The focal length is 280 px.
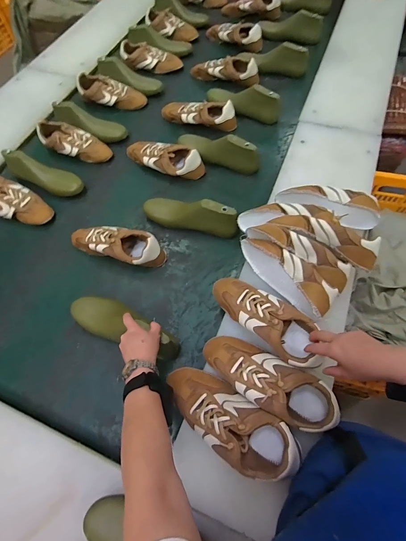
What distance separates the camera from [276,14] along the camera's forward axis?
1.271 metres

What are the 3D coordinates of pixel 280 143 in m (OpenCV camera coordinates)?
(0.251, -0.411, 0.920)

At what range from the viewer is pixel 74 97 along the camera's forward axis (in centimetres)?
106.7

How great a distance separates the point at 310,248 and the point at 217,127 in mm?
601

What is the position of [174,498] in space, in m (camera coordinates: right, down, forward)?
(-0.031, 0.245, 0.305)

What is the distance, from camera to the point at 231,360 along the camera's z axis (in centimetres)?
54.1

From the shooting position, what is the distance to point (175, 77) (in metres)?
1.147

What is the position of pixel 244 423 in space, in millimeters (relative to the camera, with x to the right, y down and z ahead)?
(68, 249, 462)

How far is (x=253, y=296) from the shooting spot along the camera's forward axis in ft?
1.904

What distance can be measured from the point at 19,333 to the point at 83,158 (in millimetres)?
574

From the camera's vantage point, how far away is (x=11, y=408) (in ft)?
1.943

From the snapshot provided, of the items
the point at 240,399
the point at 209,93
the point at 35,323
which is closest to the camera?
the point at 240,399

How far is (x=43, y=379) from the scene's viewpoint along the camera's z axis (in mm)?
630

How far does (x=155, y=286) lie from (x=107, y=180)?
1.355 feet

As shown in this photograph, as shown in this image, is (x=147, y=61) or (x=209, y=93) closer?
(x=209, y=93)

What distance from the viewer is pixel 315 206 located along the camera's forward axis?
0.641m

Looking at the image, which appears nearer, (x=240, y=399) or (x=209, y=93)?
(x=240, y=399)

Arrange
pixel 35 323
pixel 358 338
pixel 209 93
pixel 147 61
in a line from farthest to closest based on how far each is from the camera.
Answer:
pixel 147 61, pixel 209 93, pixel 35 323, pixel 358 338

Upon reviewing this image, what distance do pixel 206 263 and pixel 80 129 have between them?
24.92 inches

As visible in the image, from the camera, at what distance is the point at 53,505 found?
45.3 cm

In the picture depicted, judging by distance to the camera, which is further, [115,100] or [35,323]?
[115,100]

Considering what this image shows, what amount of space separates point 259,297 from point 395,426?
4.348ft

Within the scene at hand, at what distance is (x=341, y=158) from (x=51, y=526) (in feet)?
3.248
